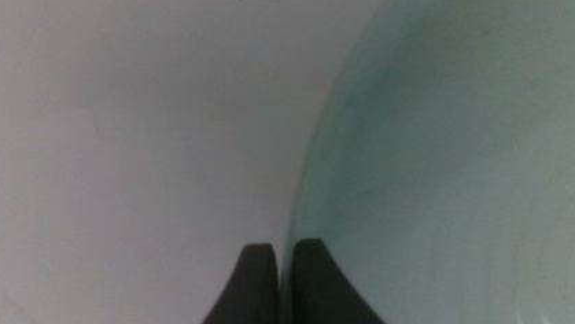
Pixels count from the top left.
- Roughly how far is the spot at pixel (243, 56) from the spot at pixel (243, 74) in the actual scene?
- 0.5 centimetres
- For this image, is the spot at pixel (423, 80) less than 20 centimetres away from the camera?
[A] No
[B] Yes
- B
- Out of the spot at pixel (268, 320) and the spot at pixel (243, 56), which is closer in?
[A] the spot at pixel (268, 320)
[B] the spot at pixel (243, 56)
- A
